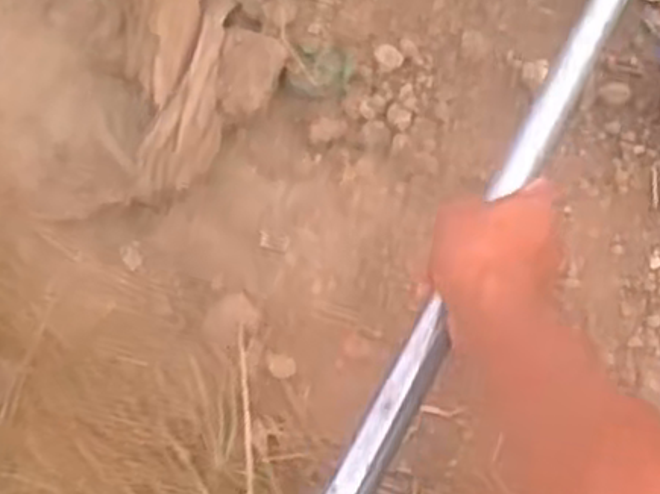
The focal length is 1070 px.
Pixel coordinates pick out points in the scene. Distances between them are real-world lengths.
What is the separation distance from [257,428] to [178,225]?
269 millimetres

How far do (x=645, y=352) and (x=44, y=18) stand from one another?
85.2 cm

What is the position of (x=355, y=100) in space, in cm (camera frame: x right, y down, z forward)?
(3.3, -17.5, 129.3)

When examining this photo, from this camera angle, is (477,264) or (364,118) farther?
(364,118)

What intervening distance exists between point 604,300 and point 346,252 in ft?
1.055

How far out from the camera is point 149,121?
1.292 meters

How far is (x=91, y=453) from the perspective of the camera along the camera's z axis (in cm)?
138.7

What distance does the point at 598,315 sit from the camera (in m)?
1.220

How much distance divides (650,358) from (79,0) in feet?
2.689

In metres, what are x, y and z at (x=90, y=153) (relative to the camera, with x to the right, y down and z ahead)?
(-0.287, -0.119, 1.419)

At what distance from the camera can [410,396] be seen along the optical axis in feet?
1.948

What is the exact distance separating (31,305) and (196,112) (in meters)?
0.361

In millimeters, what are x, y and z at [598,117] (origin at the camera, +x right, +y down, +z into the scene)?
(305, -147, 1187)

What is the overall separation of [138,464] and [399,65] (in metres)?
0.562

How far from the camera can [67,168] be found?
1.426 m

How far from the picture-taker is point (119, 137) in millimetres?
1383

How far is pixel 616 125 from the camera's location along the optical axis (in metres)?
1.181

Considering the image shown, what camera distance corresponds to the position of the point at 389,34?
1253 mm

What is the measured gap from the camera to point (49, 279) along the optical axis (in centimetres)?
144.3
